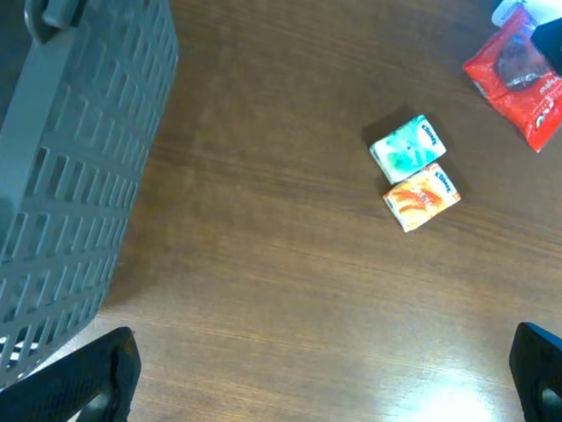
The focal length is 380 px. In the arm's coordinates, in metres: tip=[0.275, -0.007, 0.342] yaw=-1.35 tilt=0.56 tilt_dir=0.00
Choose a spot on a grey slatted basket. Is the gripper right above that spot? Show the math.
Grey slatted basket: pixel (60, 182)
Spot straight below the gripper: (285, 265)
Error right in the image ~ -0.149 m
Error up in the image ~ 0.063 m
Image right, in the arm's axes = (cos(yaw), sin(yaw)) = (cos(-1.35), sin(-1.35)) = (0.219, -0.976)
Image up, in the arm's axes = (-sin(yaw), cos(yaw)) = (0.976, 0.219)
Move = error right * image right + error up * image up = -0.149 * (0.219, -0.976) + 0.063 * (0.976, 0.219) = (0.029, 0.159) m
Target = tip + move = (0.275, -0.007) + (0.029, 0.159) = (0.304, 0.152) m
Distance to move = sqrt(0.029**2 + 0.159**2) = 0.162 m
Lined up (within 0.02 m)? 0.162 >= 0.02, so no
